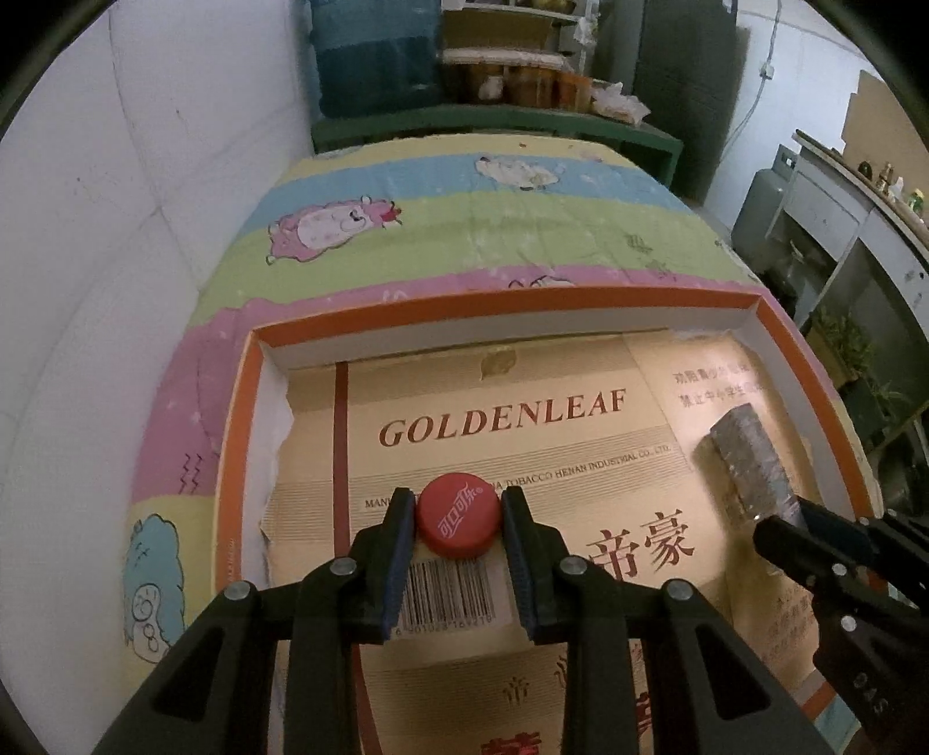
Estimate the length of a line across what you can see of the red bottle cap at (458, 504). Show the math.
True size ≈ 3.0 cm
Edges: (458, 472), (458, 560)
Size in pixels = 560 - 472 = 88 px
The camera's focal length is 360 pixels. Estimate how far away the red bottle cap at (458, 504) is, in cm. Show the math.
Depth = focal length × true size / size in pixels = 360 × 3.0 / 88 = 12.3 cm
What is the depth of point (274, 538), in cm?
11.5
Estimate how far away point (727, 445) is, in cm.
12.8
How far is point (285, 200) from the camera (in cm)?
30.1
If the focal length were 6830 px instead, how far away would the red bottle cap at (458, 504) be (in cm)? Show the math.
Depth = focal length × true size / size in pixels = 6830 × 3.0 / 88 = 232.8 cm
